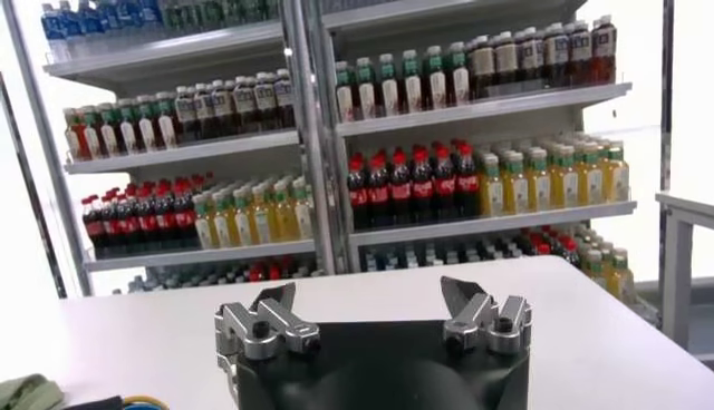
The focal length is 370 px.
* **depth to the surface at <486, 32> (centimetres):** 138
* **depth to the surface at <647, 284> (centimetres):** 160
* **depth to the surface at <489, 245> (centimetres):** 133
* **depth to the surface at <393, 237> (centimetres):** 119
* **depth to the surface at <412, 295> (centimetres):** 57
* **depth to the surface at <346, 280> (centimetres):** 66
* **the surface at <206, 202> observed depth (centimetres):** 128
